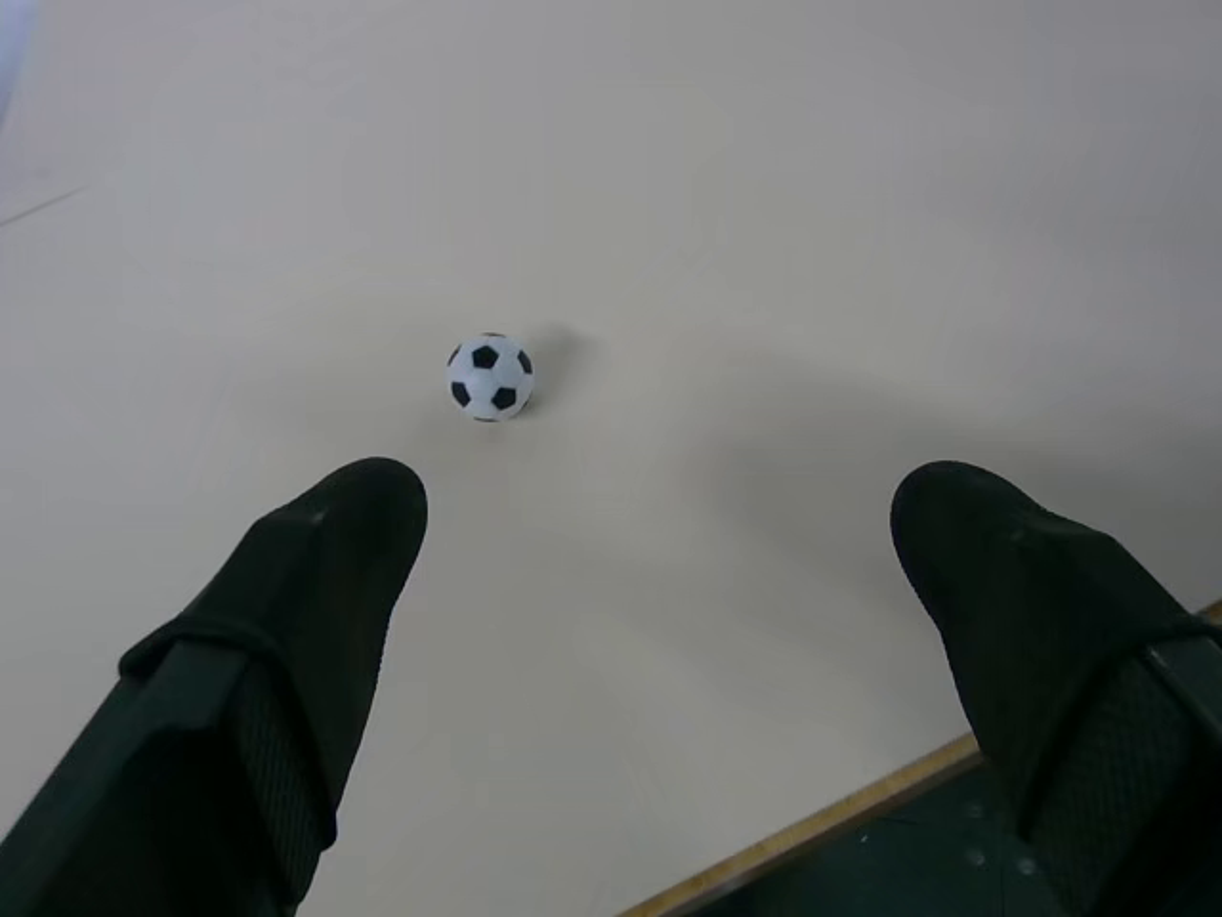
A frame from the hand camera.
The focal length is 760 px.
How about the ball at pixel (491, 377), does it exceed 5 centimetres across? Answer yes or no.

no

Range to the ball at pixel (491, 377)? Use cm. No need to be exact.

about 20 centimetres

